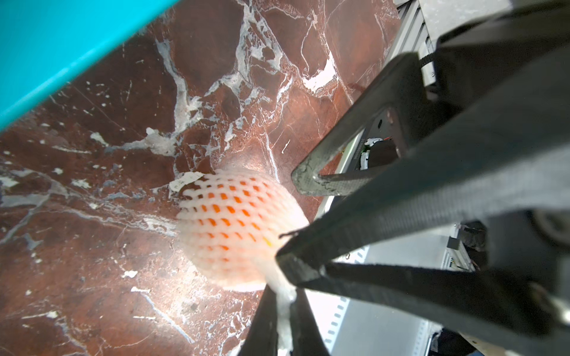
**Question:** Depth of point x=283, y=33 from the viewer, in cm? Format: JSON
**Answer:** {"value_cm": 20.9}

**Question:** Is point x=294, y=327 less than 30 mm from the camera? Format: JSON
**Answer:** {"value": false}

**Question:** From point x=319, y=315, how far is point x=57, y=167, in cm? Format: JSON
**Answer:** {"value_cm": 29.7}

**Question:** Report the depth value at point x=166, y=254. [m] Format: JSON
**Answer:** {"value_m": 0.159}

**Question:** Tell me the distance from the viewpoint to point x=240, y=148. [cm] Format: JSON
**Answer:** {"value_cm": 19.0}

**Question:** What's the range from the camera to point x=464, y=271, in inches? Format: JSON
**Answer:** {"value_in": 2.4}

